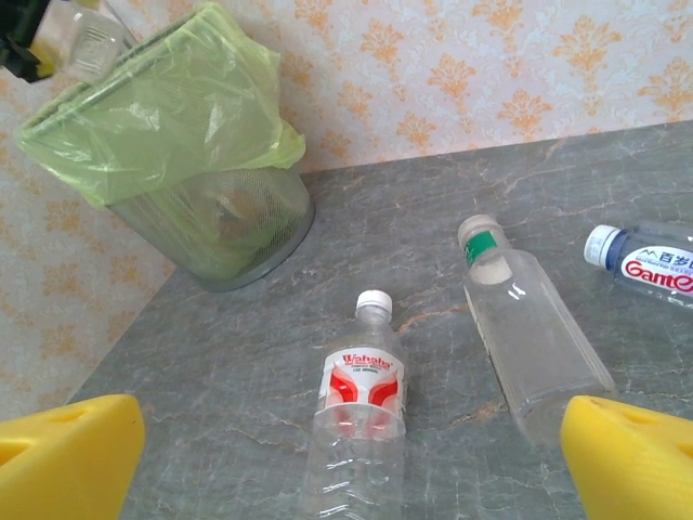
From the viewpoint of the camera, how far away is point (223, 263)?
53.7cm

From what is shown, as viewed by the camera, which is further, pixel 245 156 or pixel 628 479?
pixel 245 156

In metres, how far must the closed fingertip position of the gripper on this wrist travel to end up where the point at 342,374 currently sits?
0.23

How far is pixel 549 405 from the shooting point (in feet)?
0.79

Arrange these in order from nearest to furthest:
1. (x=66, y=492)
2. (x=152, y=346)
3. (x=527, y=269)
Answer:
(x=66, y=492) → (x=527, y=269) → (x=152, y=346)

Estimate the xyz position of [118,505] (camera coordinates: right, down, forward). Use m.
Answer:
(-0.048, 0.051, 0.087)

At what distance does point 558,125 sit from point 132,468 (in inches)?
20.83

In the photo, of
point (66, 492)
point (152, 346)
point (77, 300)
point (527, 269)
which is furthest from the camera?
point (77, 300)

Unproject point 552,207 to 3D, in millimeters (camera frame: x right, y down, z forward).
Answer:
(201, -49, 420)

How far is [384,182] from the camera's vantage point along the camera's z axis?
0.59 meters

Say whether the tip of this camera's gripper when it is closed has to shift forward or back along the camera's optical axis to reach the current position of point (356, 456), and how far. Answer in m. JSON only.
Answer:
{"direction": "forward", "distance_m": 0.180}

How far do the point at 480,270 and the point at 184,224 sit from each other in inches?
13.18

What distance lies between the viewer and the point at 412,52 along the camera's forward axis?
1.641 feet

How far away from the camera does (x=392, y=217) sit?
527mm

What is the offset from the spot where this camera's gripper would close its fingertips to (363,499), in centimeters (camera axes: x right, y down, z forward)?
(0.7, 11.7, 16.9)

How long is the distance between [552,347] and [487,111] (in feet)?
1.14

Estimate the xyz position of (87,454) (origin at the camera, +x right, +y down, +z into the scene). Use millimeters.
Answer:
(-48, 36, 76)

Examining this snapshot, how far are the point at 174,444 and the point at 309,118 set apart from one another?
18.62 inches

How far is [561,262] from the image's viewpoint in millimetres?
372

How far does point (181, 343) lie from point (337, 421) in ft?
1.07

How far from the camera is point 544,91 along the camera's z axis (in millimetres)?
467

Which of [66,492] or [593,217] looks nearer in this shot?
[66,492]

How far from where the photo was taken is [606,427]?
0.08 m

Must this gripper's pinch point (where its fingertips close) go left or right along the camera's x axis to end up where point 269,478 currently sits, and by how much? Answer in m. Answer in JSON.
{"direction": "left", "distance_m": 0.069}

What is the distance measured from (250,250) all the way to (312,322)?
0.14 metres

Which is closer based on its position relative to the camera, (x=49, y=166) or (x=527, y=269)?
(x=527, y=269)

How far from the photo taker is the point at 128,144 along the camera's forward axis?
0.40 metres
